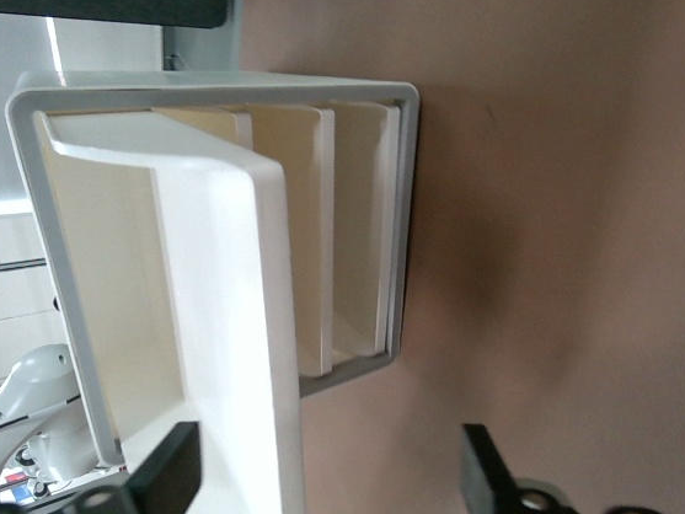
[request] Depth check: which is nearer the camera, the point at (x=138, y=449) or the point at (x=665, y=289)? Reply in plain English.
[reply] The point at (x=665, y=289), I think.
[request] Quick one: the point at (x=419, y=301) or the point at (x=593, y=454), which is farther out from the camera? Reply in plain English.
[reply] That's the point at (x=419, y=301).
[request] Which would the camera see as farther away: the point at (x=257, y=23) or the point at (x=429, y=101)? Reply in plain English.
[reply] It would be the point at (x=257, y=23).
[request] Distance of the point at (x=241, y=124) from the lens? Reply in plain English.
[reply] It's roughly 0.342 metres from the lens.
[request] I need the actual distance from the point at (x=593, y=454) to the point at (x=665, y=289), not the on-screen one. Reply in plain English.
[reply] The distance is about 0.130 metres.
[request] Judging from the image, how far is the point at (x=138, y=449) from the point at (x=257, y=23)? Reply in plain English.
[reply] Roughly 0.568 metres.
